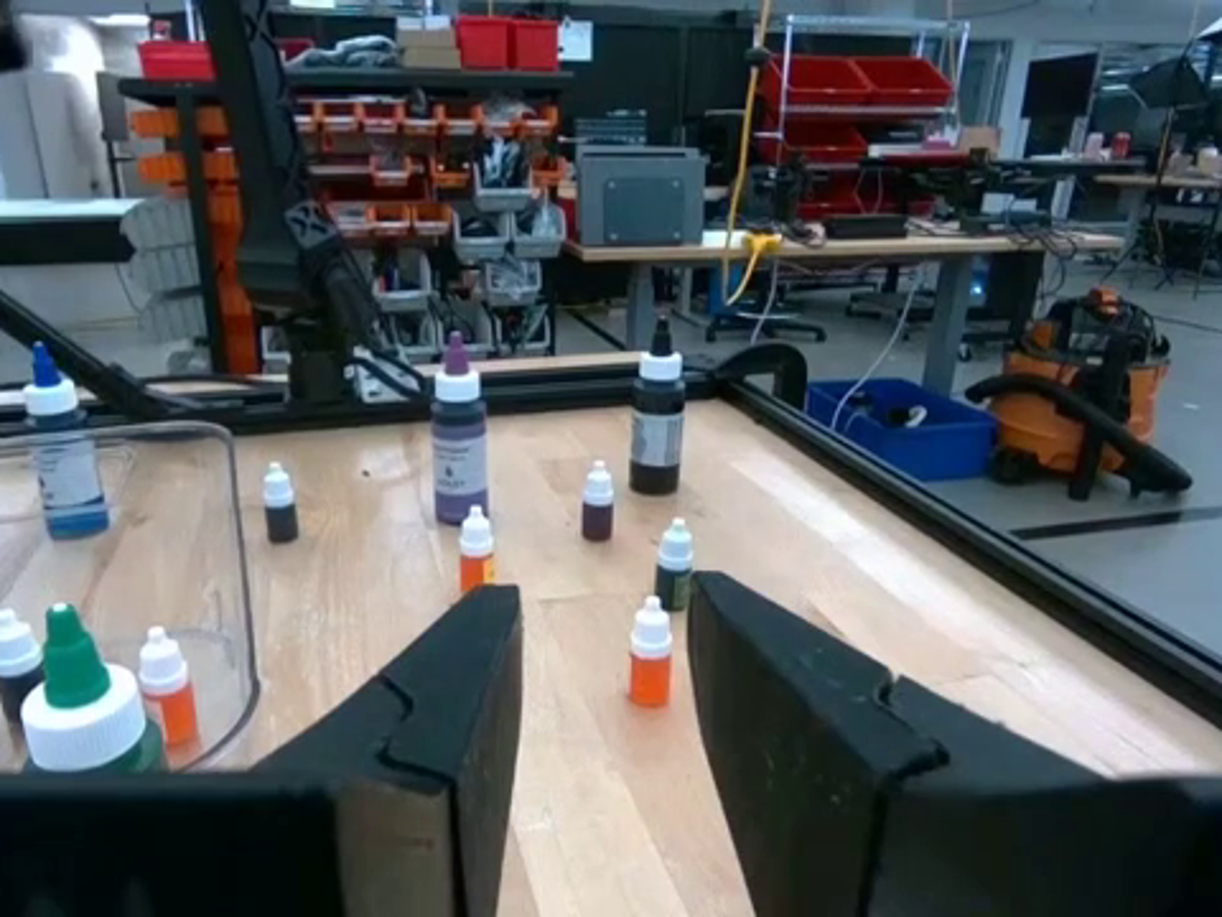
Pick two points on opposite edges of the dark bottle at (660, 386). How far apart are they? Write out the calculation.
Real span ≈ 12.0 cm
Opposite edges: (654, 493), (664, 318)
Apparent span = sqrt((664 - 654)^2 + (493 - 318)^2) = 175 px
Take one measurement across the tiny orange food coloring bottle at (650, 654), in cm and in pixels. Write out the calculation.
Real span ≈ 4.7 cm
Opposite edges: (650, 597), (650, 706)
Apparent span = 706 - 597 = 109 px
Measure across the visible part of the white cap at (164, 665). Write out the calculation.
Real span ≈ 2.5 cm
Opposite edges: (164, 630), (164, 694)
Apparent span = 694 - 630 = 64 px
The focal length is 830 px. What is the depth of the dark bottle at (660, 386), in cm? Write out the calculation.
Depth = focal length * real span / apparent span = 830 * 12.0 / 175 = 56.9 cm
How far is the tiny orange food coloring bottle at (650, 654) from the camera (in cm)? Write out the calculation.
Depth = focal length * real span / apparent span = 830 * 4.7 / 109 = 35.8 cm
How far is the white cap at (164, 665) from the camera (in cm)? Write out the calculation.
Depth = focal length * real span / apparent span = 830 * 2.5 / 64 = 32.4 cm
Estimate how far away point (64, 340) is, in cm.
62.8
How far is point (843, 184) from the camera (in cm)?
319.2
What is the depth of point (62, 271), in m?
3.062
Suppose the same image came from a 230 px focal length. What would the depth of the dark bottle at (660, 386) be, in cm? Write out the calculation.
Depth = focal length * real span / apparent span = 230 * 12.0 / 175 = 15.8 cm
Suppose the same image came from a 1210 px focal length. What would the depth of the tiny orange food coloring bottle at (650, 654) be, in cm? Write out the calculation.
Depth = focal length * real span / apparent span = 1210 * 4.7 / 109 = 52.2 cm
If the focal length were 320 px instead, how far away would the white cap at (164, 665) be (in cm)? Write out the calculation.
Depth = focal length * real span / apparent span = 320 * 2.5 / 64 = 12.5 cm
